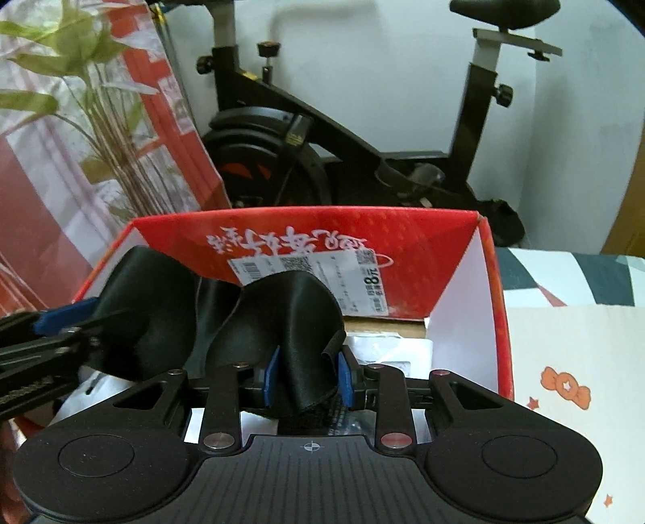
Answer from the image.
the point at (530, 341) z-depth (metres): 0.219
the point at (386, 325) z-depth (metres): 0.256
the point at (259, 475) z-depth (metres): 0.051
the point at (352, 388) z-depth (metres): 0.102
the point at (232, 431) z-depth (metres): 0.066
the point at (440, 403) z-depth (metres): 0.078
